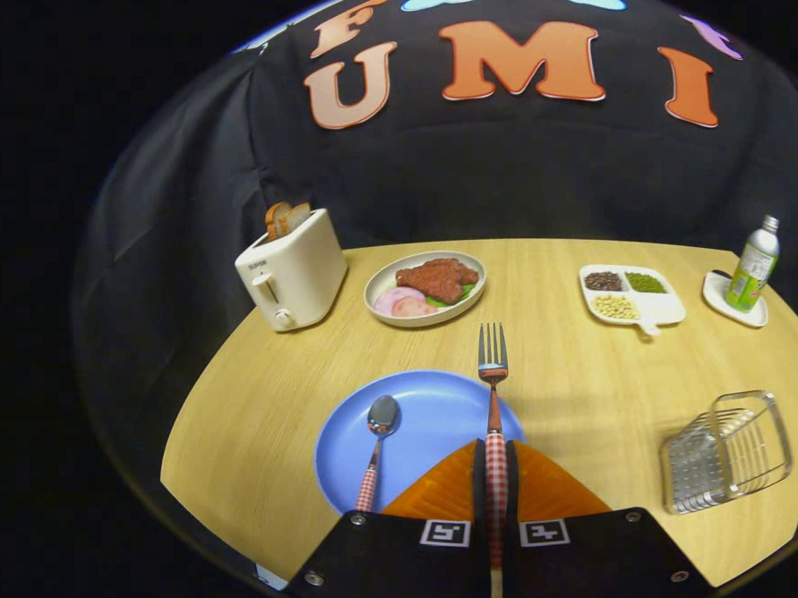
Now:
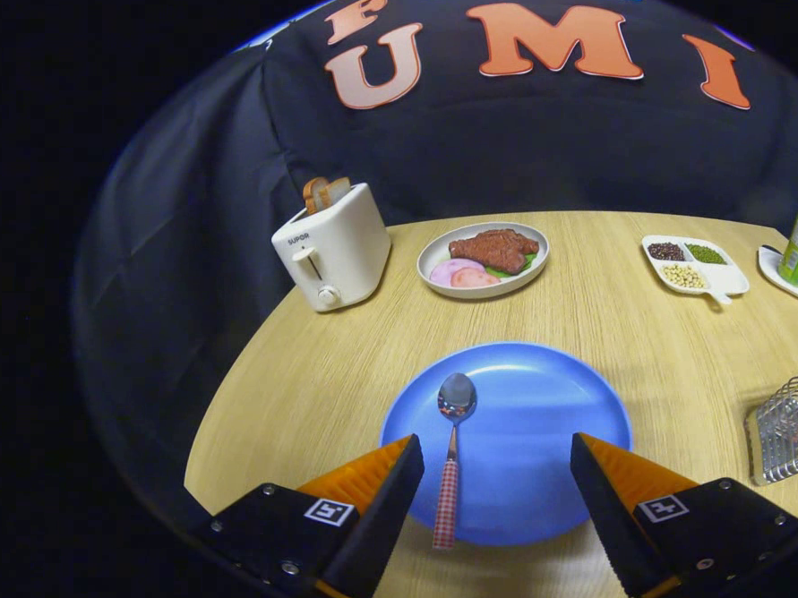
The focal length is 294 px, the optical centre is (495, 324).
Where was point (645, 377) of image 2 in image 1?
[558, 406]
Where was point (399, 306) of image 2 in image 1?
[346, 330]
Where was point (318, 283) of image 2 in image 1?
[275, 306]
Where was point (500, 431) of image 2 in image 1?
[419, 448]
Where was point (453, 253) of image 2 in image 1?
[399, 282]
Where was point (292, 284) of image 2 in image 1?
[253, 304]
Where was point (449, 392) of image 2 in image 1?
[376, 411]
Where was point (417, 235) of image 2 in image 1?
[371, 261]
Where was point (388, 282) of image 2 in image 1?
[339, 307]
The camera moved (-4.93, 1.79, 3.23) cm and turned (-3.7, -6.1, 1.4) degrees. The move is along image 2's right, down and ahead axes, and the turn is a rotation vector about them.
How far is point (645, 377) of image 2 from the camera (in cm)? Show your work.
Same point in image 1: (558, 406)
Lens distortion: too large to triangulate
Estimated depth ≈ 26.2 cm
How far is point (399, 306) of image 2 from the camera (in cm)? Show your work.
Same point in image 1: (346, 330)
Lens distortion: too large to triangulate
Estimated depth ≈ 41.6 cm
